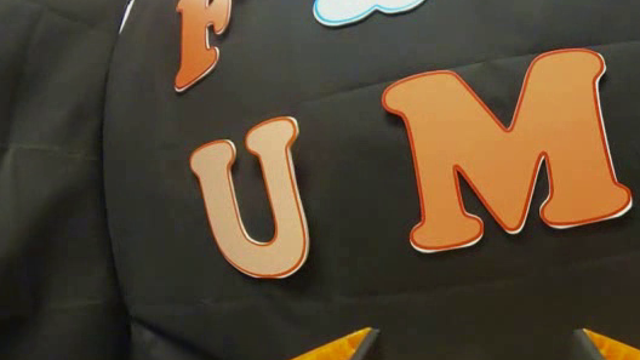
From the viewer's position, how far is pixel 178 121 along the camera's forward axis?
2.930 feet

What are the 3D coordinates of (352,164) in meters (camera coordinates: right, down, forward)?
(0.060, -0.033, 0.726)

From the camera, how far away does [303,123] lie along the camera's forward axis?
76.1 centimetres

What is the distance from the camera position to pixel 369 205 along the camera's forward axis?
0.715m

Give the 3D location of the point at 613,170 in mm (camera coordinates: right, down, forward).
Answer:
(484, -19, 510)

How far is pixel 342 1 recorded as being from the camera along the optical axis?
28.40 inches

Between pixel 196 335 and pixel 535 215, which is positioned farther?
pixel 196 335

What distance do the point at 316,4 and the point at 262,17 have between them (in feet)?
0.459

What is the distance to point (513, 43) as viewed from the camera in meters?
0.584

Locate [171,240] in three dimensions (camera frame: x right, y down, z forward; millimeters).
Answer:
(-381, 160, 909)

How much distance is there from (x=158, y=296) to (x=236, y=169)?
0.466 metres

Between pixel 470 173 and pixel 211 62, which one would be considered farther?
pixel 211 62

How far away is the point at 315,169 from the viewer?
0.752 metres

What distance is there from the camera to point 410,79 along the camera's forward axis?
0.661 metres

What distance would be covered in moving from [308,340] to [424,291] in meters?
0.295

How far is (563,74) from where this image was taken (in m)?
0.547

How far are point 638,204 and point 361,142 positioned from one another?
0.525 metres

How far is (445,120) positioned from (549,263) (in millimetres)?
350

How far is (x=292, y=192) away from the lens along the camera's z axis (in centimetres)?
77.2

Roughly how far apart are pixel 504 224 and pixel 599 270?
20.8cm
